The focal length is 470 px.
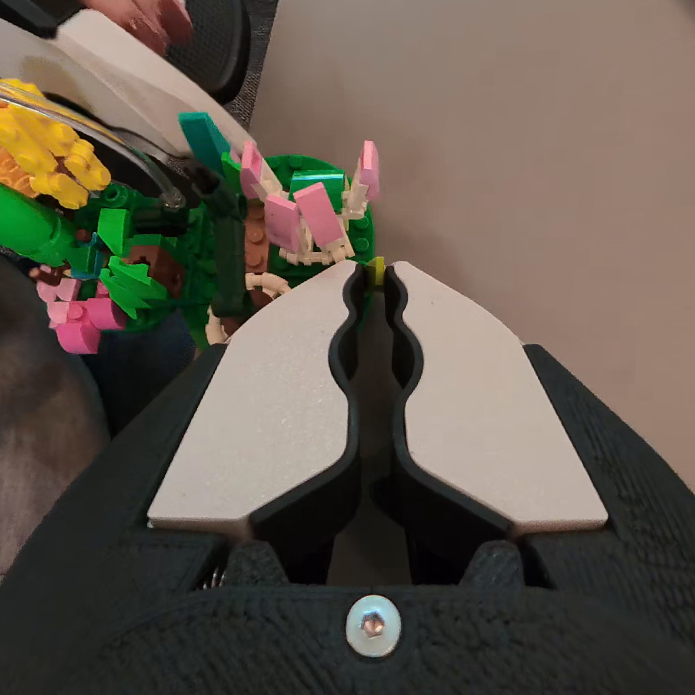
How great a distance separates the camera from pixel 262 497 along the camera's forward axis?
70 mm

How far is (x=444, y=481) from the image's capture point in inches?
2.78

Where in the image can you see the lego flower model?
(205, 239)

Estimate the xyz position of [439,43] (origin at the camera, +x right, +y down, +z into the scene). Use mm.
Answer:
(36, -117, 167)

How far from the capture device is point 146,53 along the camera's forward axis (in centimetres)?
13.0

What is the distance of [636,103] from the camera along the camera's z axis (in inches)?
5.92

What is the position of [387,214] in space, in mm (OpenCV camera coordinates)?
(15, -47, 158)

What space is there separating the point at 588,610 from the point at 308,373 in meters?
0.06

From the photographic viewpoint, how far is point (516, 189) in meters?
0.15

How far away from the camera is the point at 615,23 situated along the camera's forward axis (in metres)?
0.16

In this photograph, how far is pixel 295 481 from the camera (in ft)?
0.24

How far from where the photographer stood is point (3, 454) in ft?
0.67

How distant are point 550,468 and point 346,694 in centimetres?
4.0
